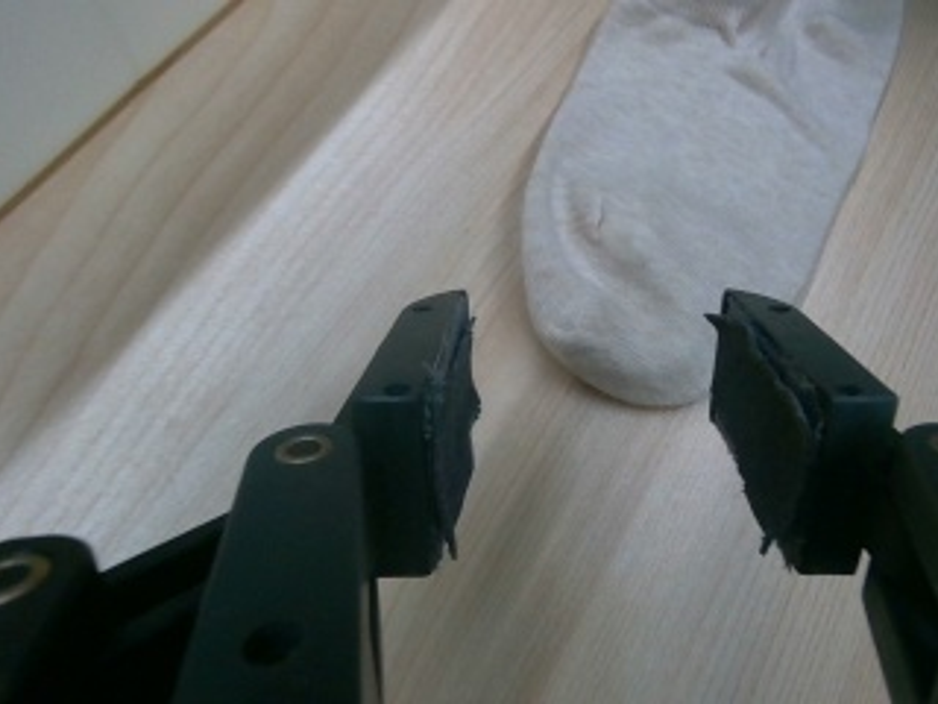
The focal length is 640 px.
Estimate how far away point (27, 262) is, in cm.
14.3
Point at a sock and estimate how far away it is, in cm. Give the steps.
Position in the image: (704, 145)
Opposite edges: (558, 113), (825, 227)
Apparent size = √((825 - 558)² + (227 - 113)²) = 290 px
Actual size ≈ 8.3 cm
Distance from the camera = focal length × actual size / apparent size = 640 × 8.3 / 290 = 18.3 cm
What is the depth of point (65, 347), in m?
0.139
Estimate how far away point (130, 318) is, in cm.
14.3
